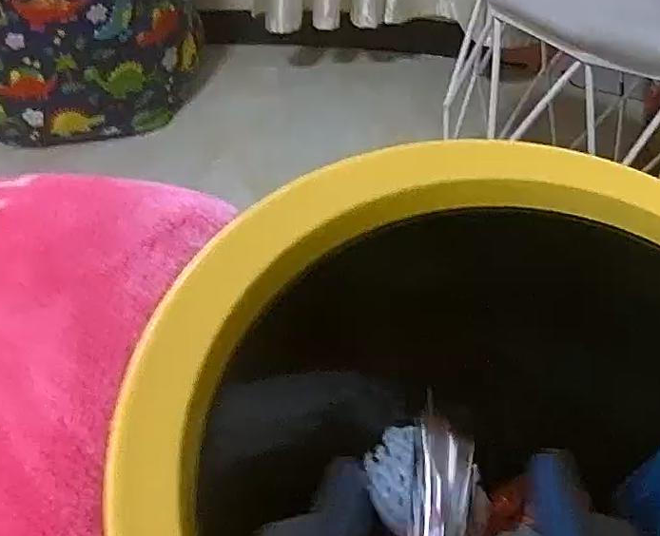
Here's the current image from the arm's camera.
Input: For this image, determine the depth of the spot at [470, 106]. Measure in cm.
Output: approximately 95 centimetres
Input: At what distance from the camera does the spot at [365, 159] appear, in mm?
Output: approximately 211 millimetres
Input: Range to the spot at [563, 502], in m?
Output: approximately 0.09 metres
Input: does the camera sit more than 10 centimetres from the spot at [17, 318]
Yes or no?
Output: yes
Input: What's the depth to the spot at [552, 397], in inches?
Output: approximately 11 inches
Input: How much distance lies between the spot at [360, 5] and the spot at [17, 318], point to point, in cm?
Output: approximately 112 centimetres
